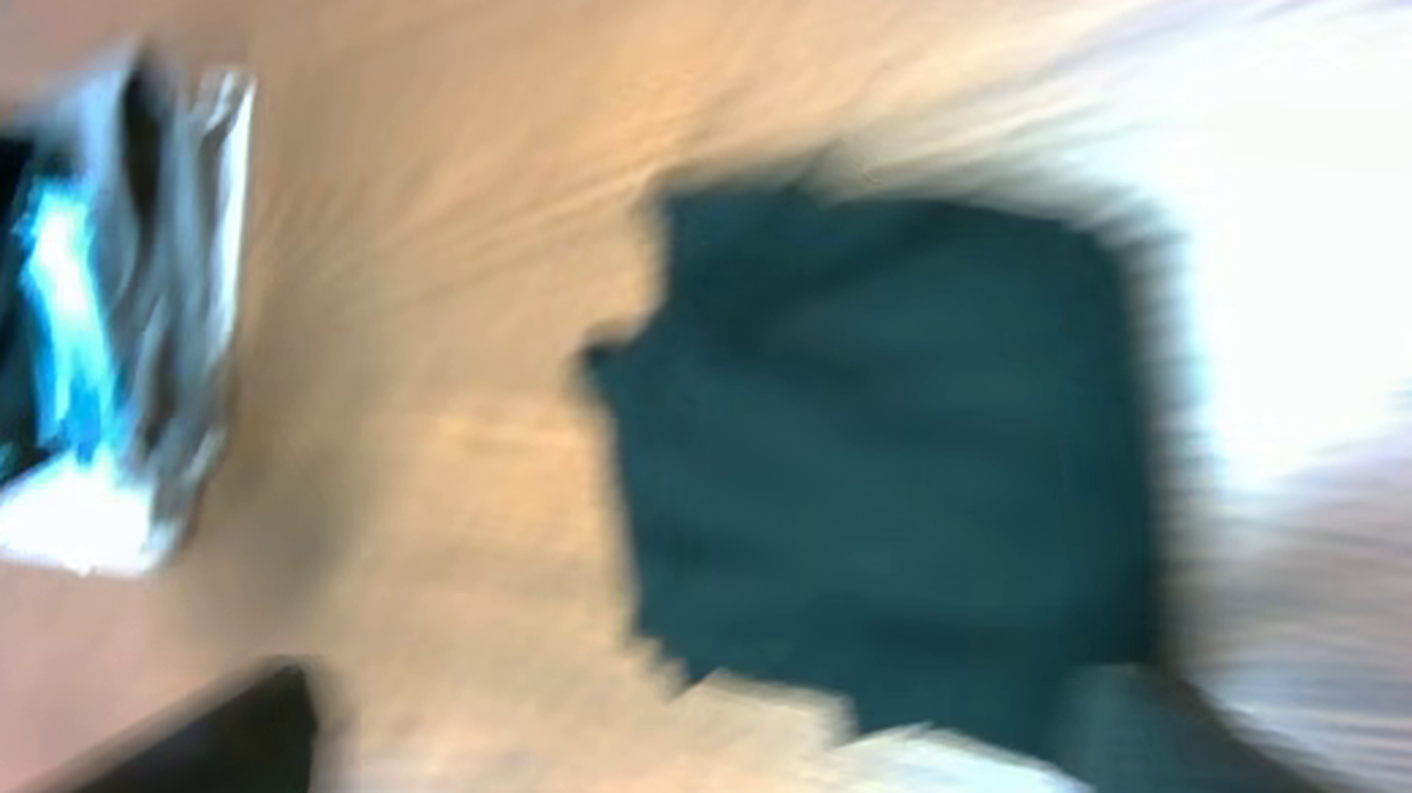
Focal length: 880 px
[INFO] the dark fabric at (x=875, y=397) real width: 18 centimeters.
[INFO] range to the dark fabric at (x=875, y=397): 28 centimeters.
